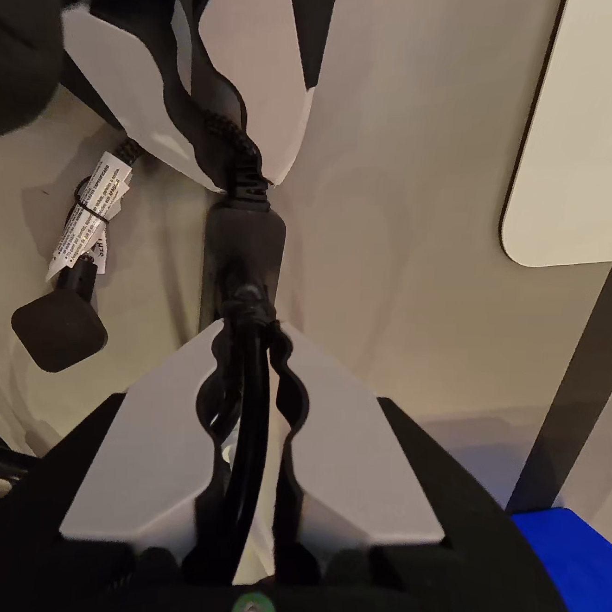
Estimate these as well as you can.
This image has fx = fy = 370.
Q1. Depth reading at the point at (401, 460) (centimeters)? Round it.
A1. 8

Q2. Judge whether the point at (524, 103) lies more than 31 cm away from the camera.
A2. no

Q3. Now determine: the point at (455, 496) or the point at (529, 83), which is farther from the camera?
A3. point at (529, 83)

Q4. When you look at this photo, can you tell me which of the two, the point at (532, 537) or the point at (435, 173), is positioned farther away from the camera that took it?
A4. point at (532, 537)

Q5. How much distance separates the camera from the point at (473, 222) (centimeters)? Round it.
A5. 24

Q6. How much distance lies between the point at (529, 83) and the point at (473, 222), point to point (centimeters)? Round it.
A6. 6

